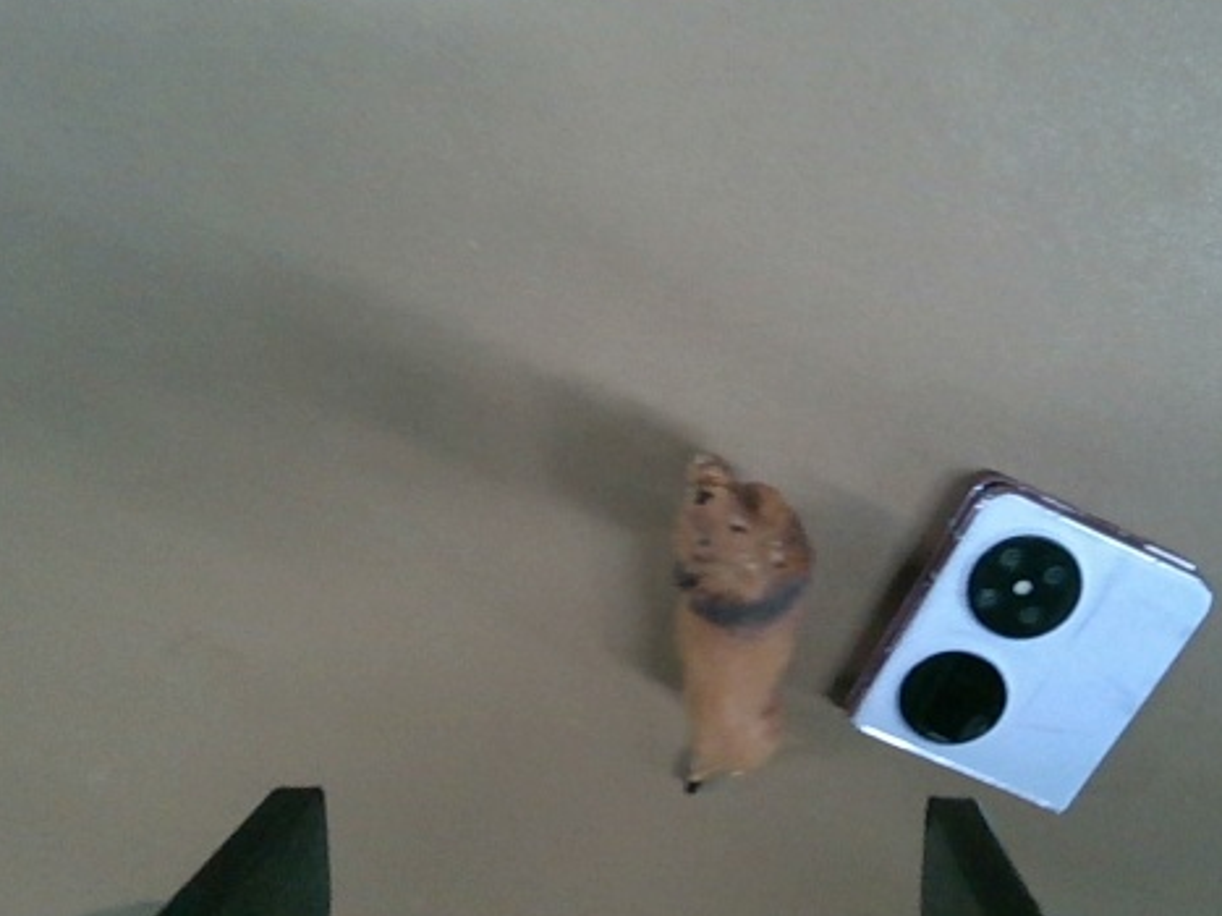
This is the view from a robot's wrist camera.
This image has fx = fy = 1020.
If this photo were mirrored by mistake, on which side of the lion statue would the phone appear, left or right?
Left.

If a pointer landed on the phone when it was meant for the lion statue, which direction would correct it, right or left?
Left.

